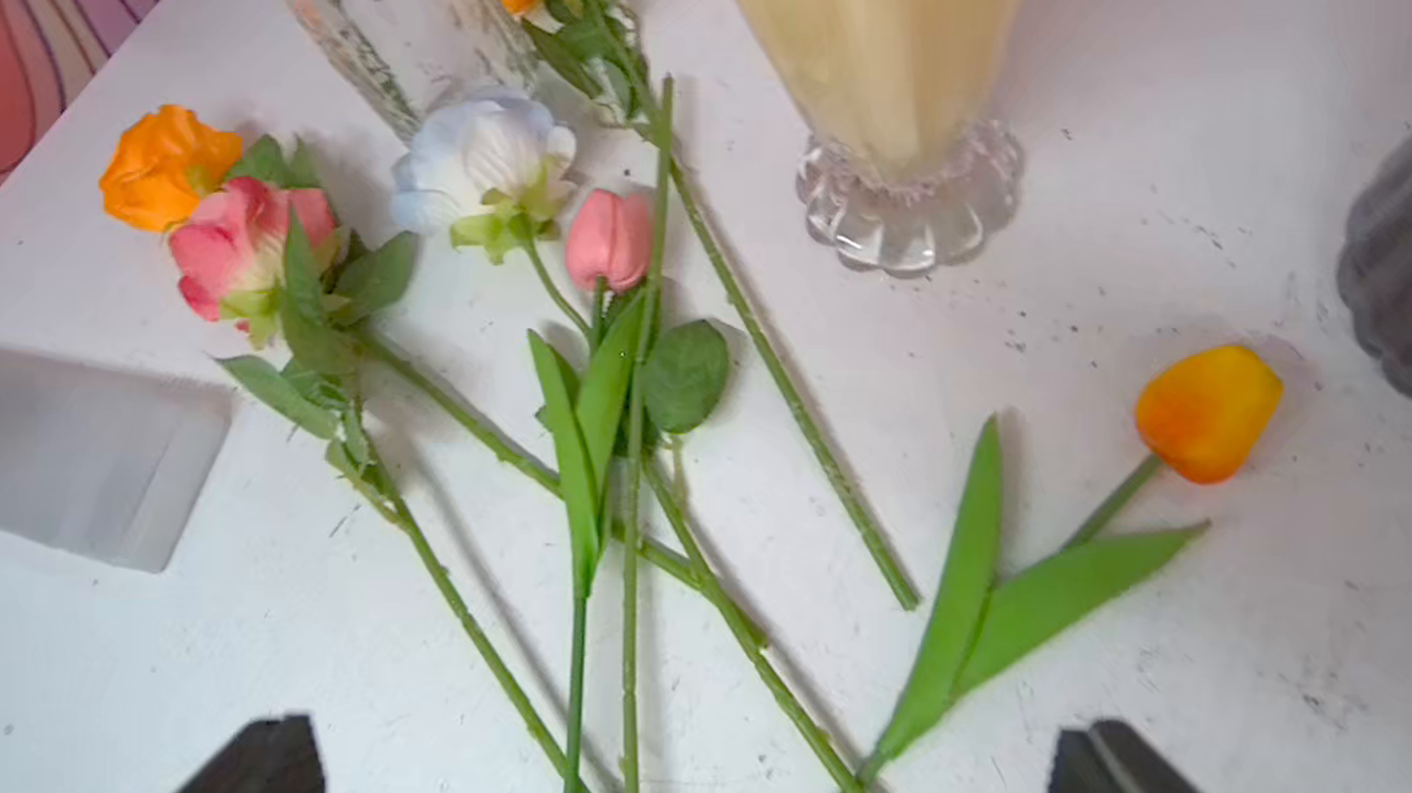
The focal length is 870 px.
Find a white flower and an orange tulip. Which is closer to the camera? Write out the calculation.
White flower: at (487, 159), depth: about 38.5 cm
Orange tulip: at (1208, 403), depth: about 28.5 cm
Comparison: 28.5 < 38.5
Closer to the camera: orange tulip
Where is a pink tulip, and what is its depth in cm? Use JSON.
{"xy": [608, 229], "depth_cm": 37.9}
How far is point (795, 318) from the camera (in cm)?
37.1
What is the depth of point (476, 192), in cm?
38.6
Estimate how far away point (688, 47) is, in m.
0.458
